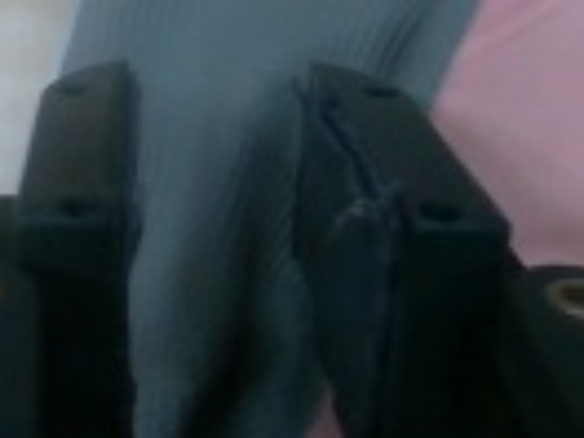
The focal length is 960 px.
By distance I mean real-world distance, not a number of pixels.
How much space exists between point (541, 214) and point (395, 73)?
2.5cm

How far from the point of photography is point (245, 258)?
109mm

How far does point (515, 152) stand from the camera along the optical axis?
5.01 inches

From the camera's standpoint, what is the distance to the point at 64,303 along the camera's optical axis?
0.249ft

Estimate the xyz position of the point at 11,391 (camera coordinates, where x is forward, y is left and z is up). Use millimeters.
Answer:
(62, 18, -11)

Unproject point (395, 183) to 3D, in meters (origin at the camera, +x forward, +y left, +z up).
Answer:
(0.083, -0.008, 0.003)

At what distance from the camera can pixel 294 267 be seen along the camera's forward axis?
0.360ft

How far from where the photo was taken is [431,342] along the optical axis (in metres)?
0.08

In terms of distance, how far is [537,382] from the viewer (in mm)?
70

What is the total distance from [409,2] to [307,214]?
0.04 m

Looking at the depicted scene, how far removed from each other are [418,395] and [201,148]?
0.145ft

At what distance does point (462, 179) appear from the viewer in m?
0.09

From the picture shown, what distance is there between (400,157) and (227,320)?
29 millimetres

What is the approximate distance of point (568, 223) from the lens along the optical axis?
12.7 cm

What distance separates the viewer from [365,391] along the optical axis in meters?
0.09

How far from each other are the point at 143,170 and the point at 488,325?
4.8cm

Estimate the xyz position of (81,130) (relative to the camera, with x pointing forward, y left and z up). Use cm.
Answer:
(8.9, 2.0, 0.8)
